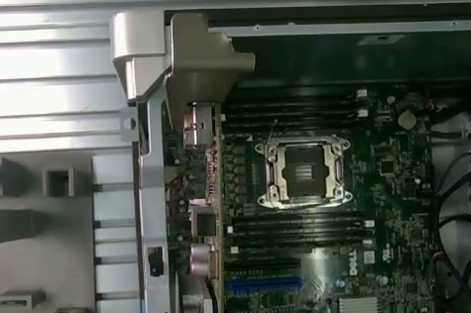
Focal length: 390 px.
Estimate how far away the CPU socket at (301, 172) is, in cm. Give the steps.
Real size ≈ 8.3 cm
Endpoints: (266, 174), (343, 171)
Apparent size = √((343 - 266)² + (174 - 171)²) = 77 px
Distance = focal length · real size / apparent size = 390 · 8.3 / 77 = 42.0 cm
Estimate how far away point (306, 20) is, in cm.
26.5
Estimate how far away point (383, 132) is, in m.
0.418
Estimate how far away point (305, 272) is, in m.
0.417
